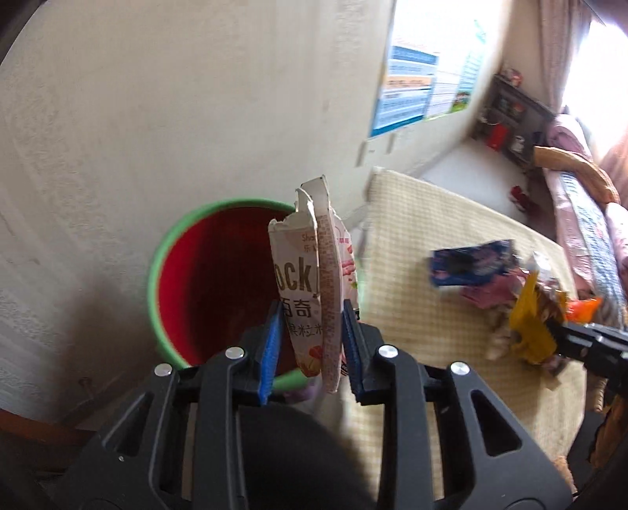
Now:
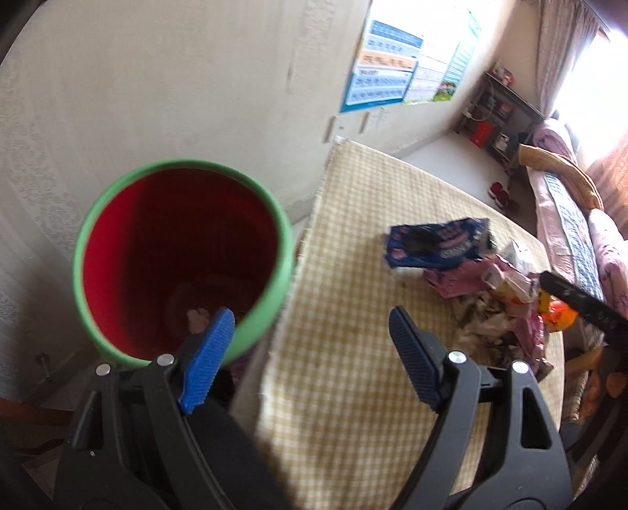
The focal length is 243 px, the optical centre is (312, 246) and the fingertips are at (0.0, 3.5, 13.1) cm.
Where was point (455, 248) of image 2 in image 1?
[487, 267]
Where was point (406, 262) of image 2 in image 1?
[448, 281]
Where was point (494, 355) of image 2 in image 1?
[521, 353]
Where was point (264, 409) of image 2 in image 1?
[348, 411]
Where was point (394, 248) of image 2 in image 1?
[437, 270]
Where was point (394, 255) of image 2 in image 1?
[438, 276]
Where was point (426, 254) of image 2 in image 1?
[463, 273]
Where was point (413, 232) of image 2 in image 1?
[453, 255]
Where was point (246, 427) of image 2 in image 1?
[330, 428]
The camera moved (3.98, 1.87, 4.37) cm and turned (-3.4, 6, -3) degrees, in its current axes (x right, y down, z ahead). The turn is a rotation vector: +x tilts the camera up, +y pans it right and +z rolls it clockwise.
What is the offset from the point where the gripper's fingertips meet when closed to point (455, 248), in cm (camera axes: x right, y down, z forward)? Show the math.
In image 1: (487, 267)
Lens distortion: too large to triangulate
Depth ≈ 21.9 cm
Right of the camera ≈ 14.8 cm
Down from the camera ≈ 0.2 cm
Offset = (right, down, depth) - fingertips = (14.8, 0.2, 21.9) - (0.0, 3.5, 13.1) = (14.8, -3.3, 8.8) cm
Between the fingers? no
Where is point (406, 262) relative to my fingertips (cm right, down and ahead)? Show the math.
In image 1: (448, 281)
Lens distortion: too large to triangulate
Depth ≈ 24.3 cm
Right of the camera ≈ 9.9 cm
Down from the camera ≈ 1.7 cm
Offset = (right, down, depth) - fingertips = (9.9, 1.7, 24.3) - (0.0, 3.5, 13.1) = (9.9, -1.8, 11.2) cm
Between the fingers? no
